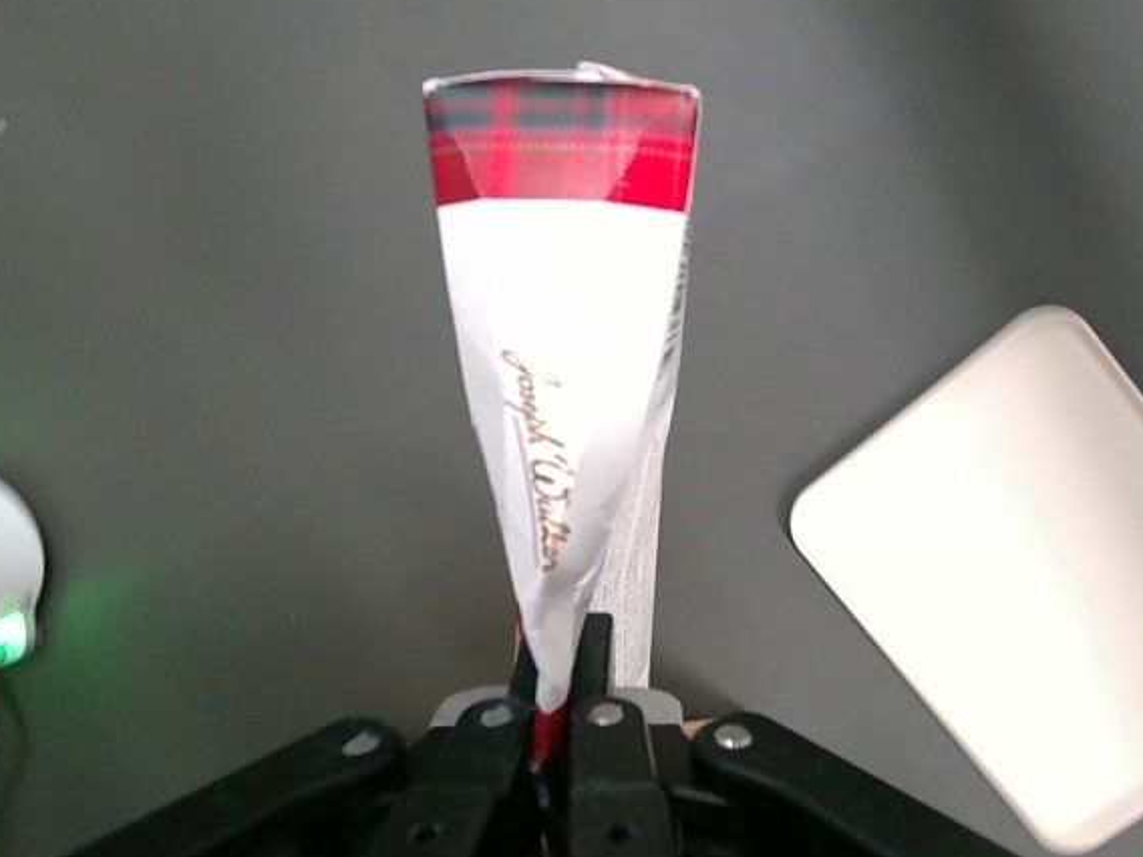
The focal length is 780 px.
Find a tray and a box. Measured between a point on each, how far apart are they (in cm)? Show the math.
Tray: at (1043, 580), depth ≈ 59.6 cm
Box: at (560, 411), depth ≈ 11.9 cm
Difference across the image ≈ 36.0 cm
Depth difference = 59.6 - 11.9 = 47.7 cm
Distance = sqrt(difference across the image^2 + depth difference^2) = sqrt(36.0^2 + 47.7^2) = 59.8 cm
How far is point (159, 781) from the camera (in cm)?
65.9
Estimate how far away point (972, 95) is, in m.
0.550
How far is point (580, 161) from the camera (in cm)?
11.6
